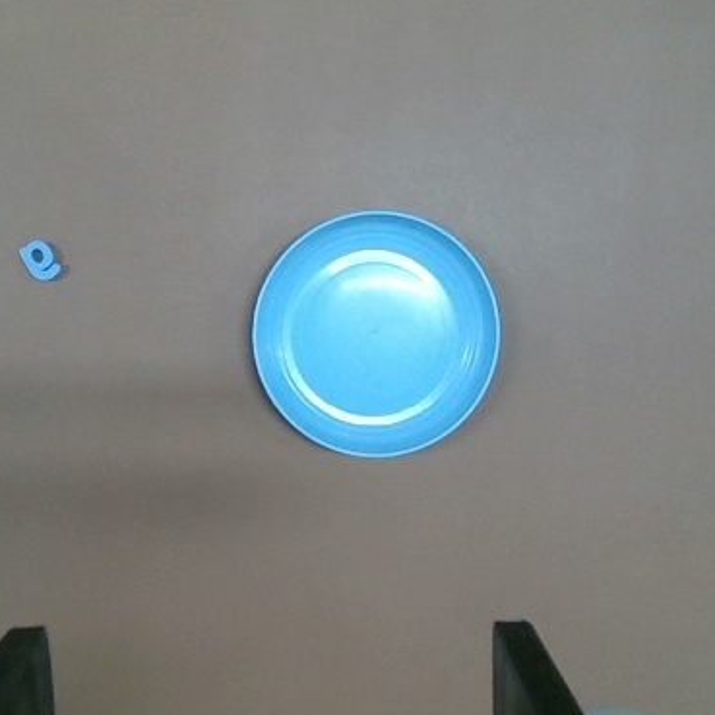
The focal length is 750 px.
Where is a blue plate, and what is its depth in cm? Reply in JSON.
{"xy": [378, 320], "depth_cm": 61.7}
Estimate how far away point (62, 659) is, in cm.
64.6
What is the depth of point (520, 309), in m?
0.622
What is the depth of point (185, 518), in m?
0.635
